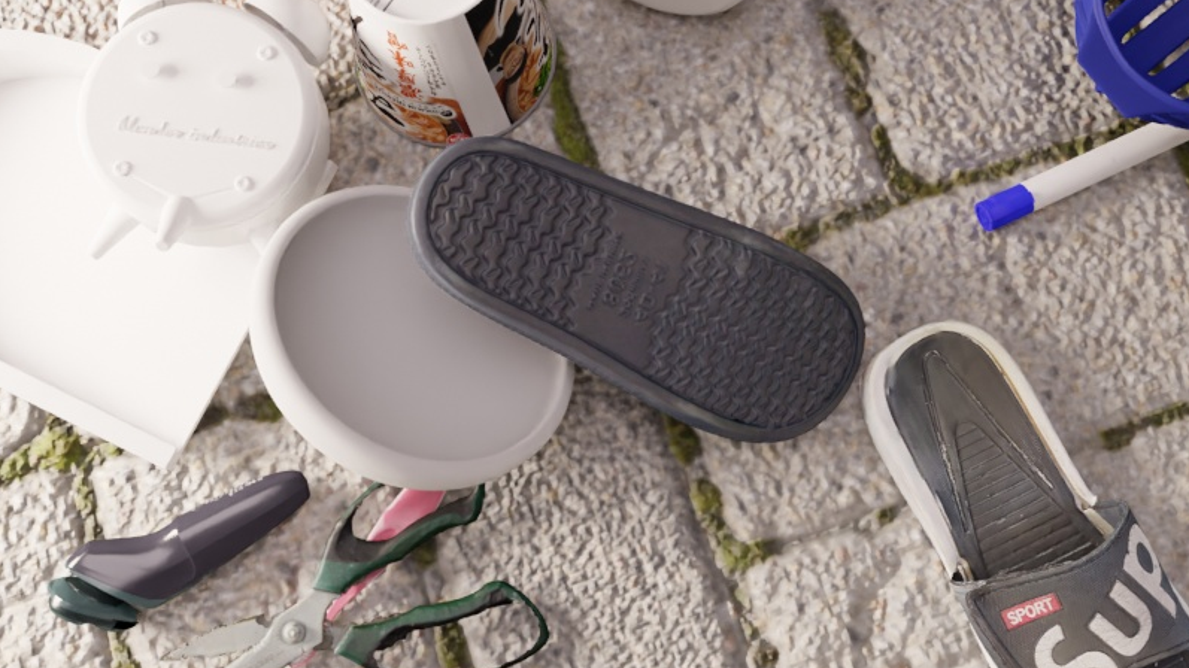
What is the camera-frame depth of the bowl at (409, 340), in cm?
72.9
